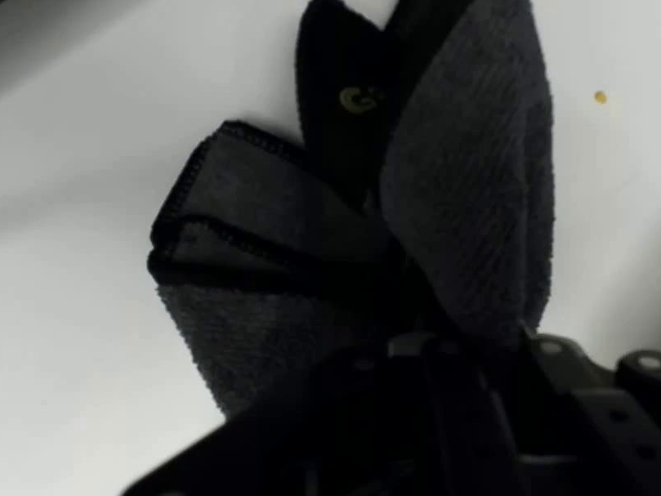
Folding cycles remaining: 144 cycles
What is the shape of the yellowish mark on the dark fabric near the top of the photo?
Curled, resembling a letter C or G
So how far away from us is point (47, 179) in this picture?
213 millimetres
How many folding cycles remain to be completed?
144 cycles
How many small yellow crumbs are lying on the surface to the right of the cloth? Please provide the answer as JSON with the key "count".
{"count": 1}
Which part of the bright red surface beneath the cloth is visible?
The surface is white, not red.
